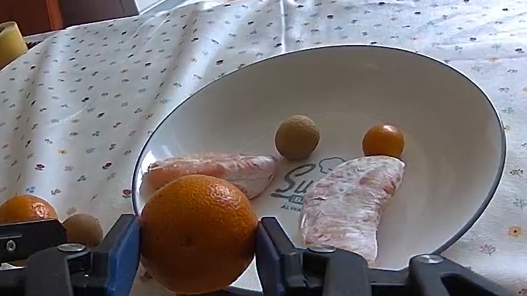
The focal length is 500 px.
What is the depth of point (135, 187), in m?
0.267
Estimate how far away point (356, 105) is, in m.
0.313
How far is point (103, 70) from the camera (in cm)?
51.4
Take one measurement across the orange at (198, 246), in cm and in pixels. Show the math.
Actual size ≈ 3.2 cm
Opposite edges: (198, 175), (198, 293)
Size in pixels = 293 − 175 = 118 px
